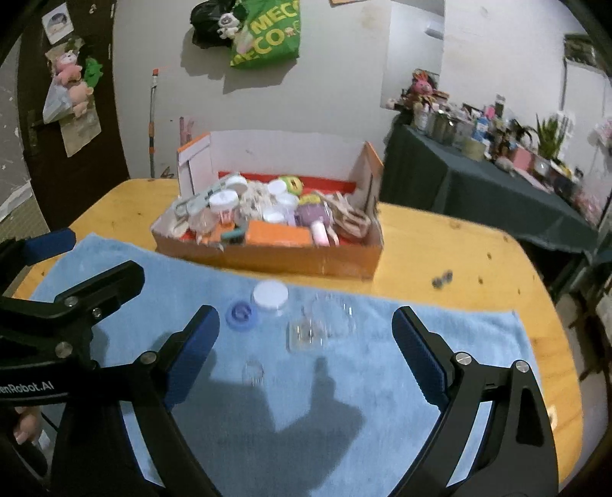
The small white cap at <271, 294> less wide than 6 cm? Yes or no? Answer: yes
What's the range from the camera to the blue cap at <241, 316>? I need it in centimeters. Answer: 21.2
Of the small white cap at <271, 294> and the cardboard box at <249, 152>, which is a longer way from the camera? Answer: cardboard box
